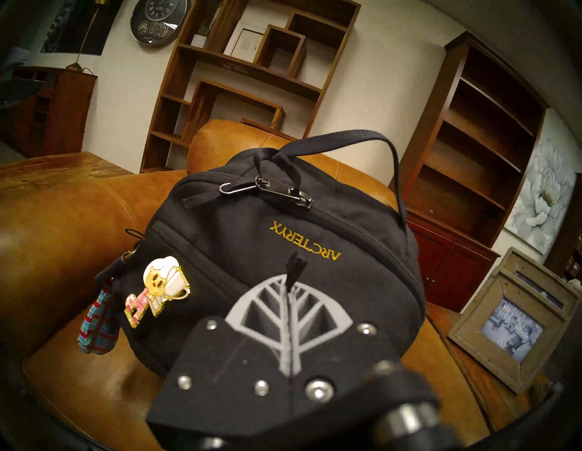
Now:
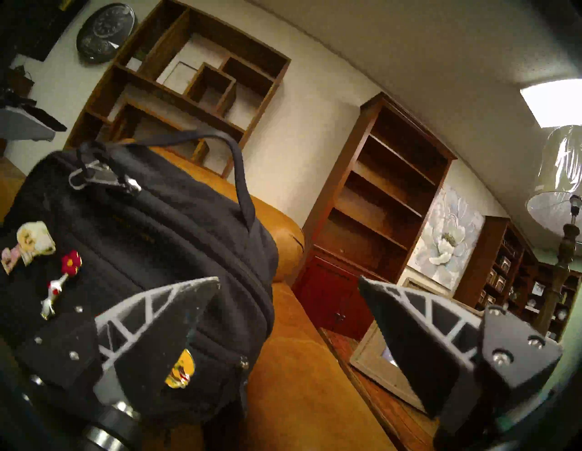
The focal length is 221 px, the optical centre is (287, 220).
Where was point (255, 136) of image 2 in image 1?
[331, 93]
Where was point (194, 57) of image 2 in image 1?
[257, 21]
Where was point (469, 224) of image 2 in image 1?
[564, 181]
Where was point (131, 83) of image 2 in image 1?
[200, 61]
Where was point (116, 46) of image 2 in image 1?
[175, 27]
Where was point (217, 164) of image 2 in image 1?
[295, 129]
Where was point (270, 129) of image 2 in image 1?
[347, 83]
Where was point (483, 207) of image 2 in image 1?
[575, 162]
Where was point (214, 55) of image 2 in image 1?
[278, 15]
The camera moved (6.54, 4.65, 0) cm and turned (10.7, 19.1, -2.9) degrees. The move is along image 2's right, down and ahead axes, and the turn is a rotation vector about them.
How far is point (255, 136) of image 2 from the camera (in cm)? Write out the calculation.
Match in image 1: (331, 93)
Lens distortion: too large to triangulate
Depth by eye ~ 177.1 cm
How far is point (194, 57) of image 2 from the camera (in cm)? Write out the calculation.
Match in image 1: (257, 21)
Lens distortion: too large to triangulate
Depth by eye ~ 161.3 cm
